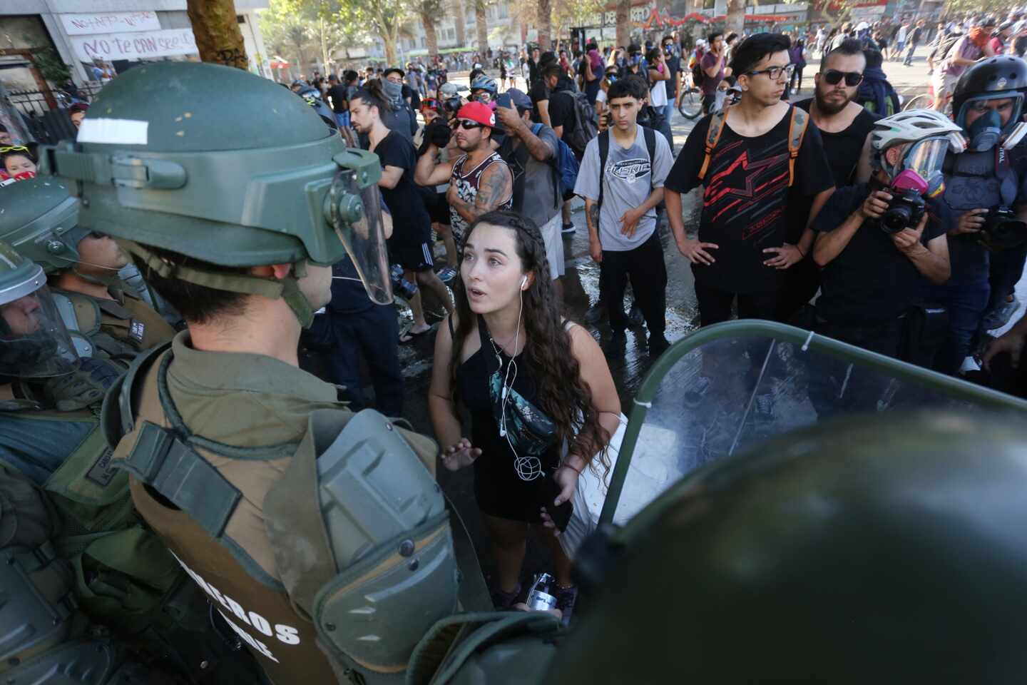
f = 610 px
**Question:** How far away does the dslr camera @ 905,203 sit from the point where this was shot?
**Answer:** Looks like 1.39 meters.

